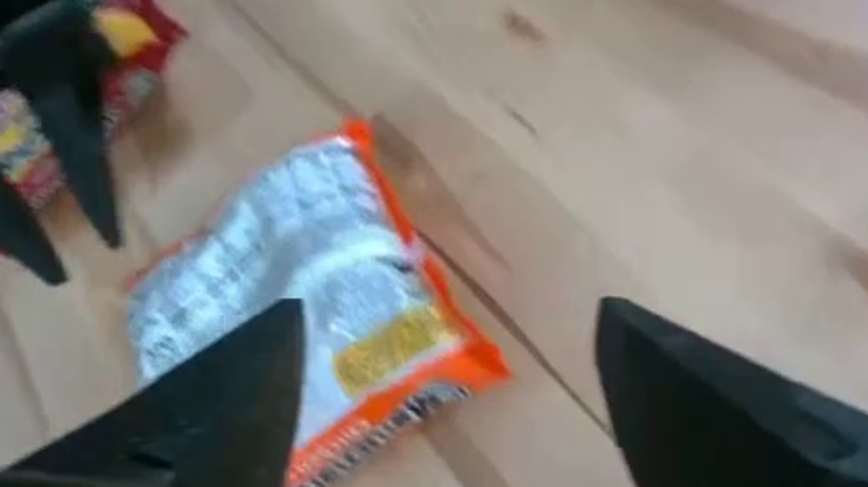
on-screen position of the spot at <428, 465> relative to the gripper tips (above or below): below
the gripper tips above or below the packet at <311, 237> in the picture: below
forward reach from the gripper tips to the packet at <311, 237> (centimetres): 10.6
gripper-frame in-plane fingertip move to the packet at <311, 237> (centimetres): left 4.0, down 2.4
